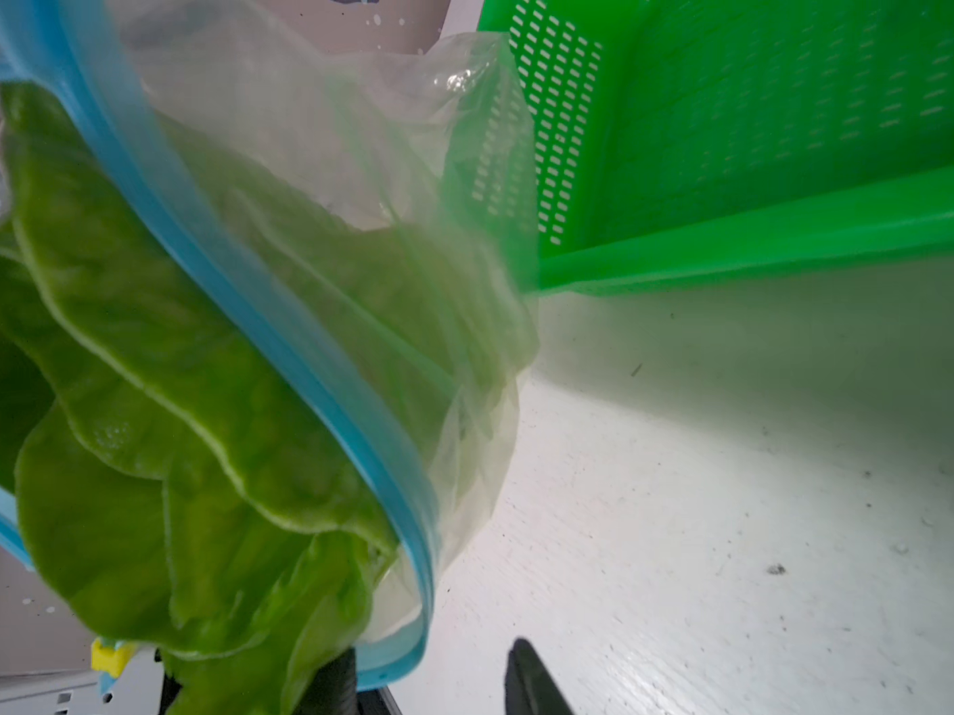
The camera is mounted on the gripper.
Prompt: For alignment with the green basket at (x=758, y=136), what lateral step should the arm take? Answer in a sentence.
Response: Taken left-right from the claw, the green basket at (x=758, y=136) is located 165 mm right.

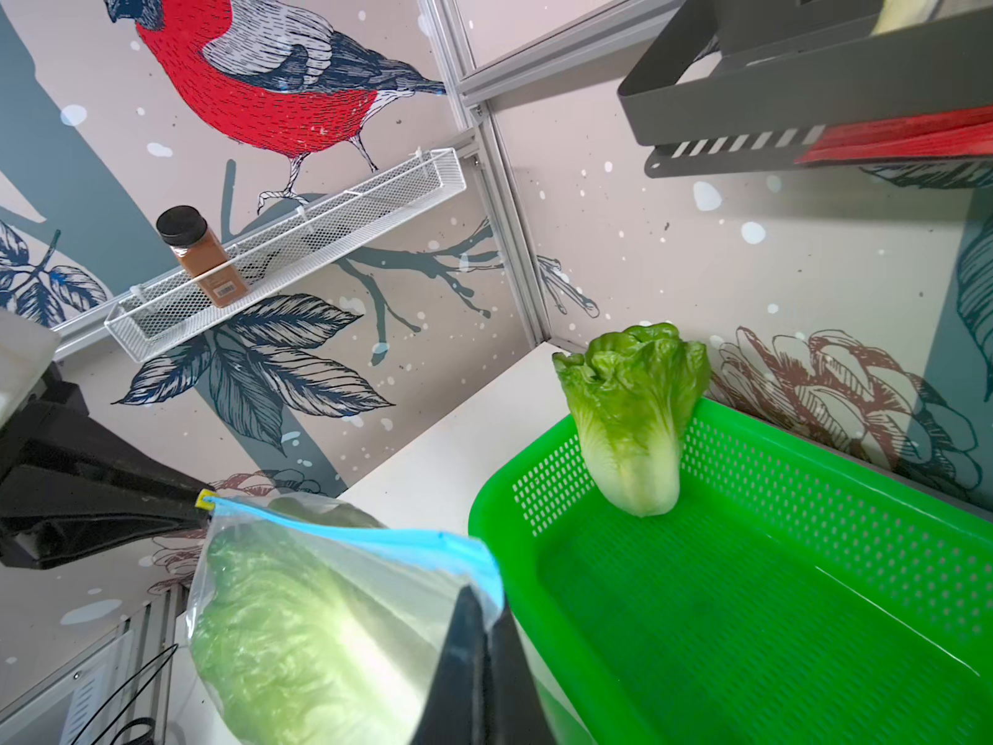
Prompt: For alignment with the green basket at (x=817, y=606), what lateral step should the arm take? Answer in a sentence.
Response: Taken left-right from the claw, the green basket at (x=817, y=606) is located 275 mm right.

